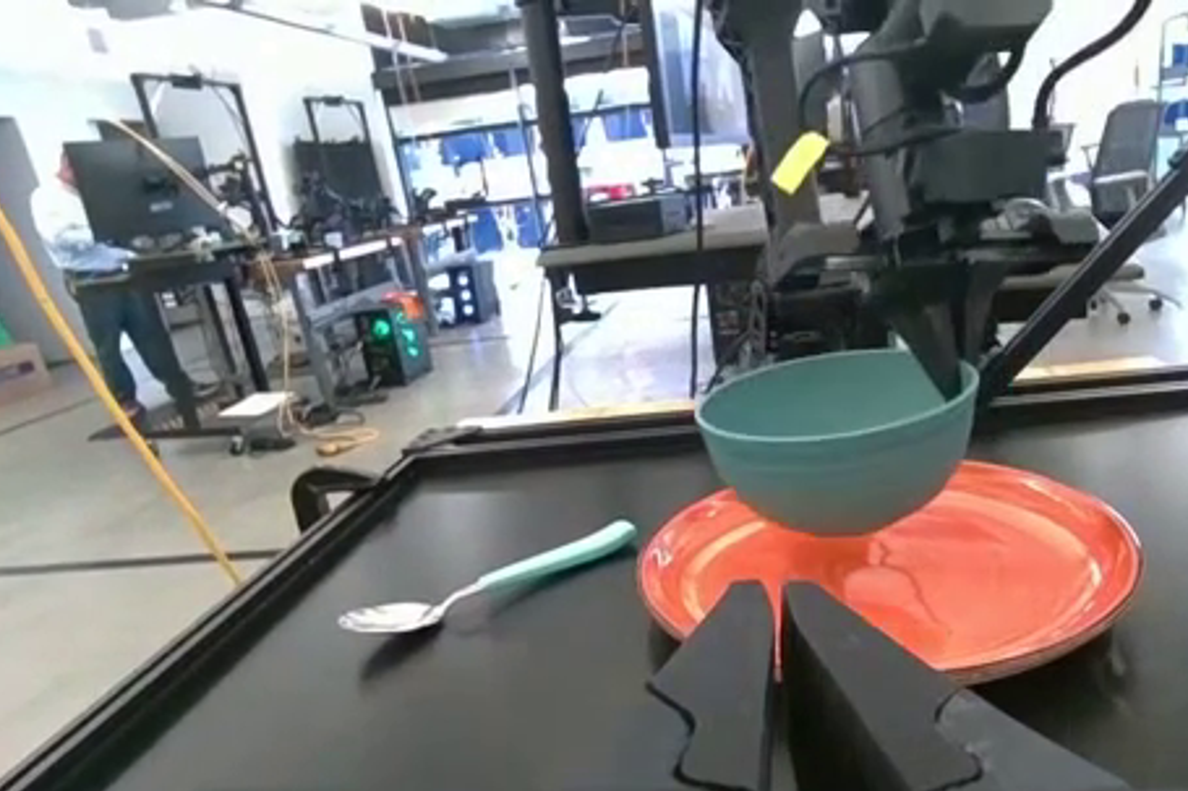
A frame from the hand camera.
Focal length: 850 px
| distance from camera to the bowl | 0.40 metres |
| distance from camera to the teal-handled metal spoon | 0.50 metres |
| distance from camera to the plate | 0.46 metres |
